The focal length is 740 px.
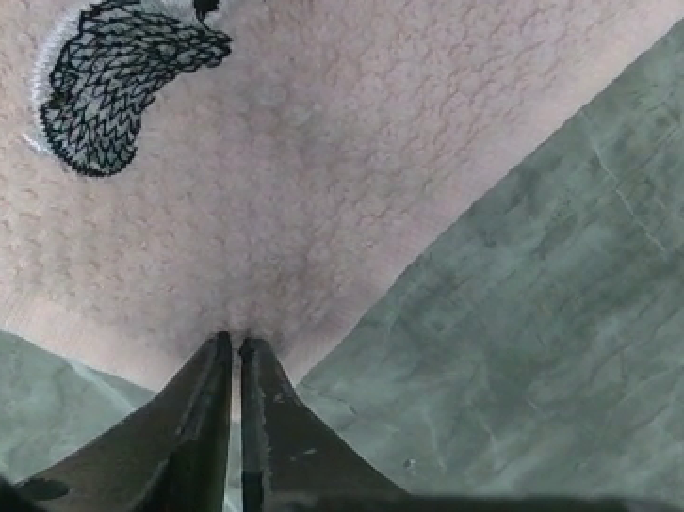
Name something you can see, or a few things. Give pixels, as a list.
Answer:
- hem (234,339)

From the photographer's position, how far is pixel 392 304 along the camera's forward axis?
0.150 m

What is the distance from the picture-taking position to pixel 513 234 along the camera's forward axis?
14.4 cm

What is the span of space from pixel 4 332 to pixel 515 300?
0.103 metres

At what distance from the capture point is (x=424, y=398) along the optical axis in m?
0.168

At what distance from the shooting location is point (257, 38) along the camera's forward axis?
11.1 centimetres

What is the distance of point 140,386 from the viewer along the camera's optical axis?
0.500 ft

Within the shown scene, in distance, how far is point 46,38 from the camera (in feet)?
0.347

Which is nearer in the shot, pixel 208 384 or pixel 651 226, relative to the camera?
pixel 208 384

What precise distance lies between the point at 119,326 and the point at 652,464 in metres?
0.139

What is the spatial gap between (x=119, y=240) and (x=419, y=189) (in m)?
0.054

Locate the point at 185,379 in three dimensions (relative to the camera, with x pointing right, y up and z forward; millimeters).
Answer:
(-25, -19, 114)

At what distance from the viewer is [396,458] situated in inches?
7.03

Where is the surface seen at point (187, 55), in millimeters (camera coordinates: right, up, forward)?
(-24, 31, 111)

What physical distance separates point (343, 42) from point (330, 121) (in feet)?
0.044

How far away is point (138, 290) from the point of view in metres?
0.136

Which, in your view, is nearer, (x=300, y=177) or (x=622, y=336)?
(x=300, y=177)

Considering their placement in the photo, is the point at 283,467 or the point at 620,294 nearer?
the point at 283,467
